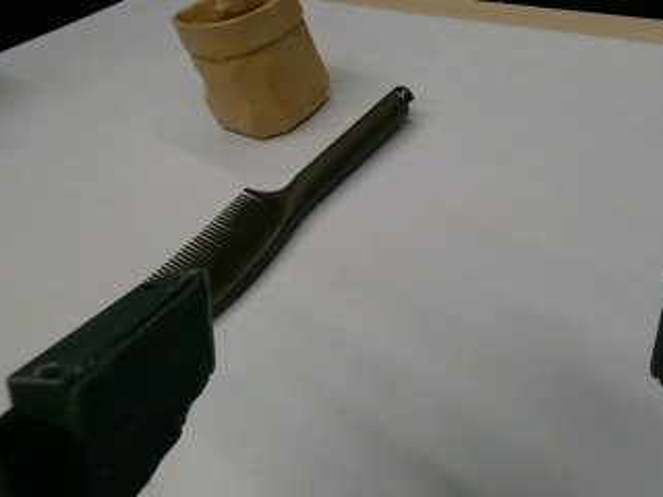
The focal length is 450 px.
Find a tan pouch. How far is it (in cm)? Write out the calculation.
Position in the image: (257, 63)
Edge pixels: (203, 82), (311, 39)
Apparent size = √((311 − 203)² + (82 − 39)²) = 116 px
Actual size ≈ 7.4 cm
Distance = focal length × actual size / apparent size = 450 × 7.4 / 116 = 28.7 cm
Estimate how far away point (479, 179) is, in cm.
24.4
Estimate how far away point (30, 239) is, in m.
0.27
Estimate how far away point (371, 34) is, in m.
0.40
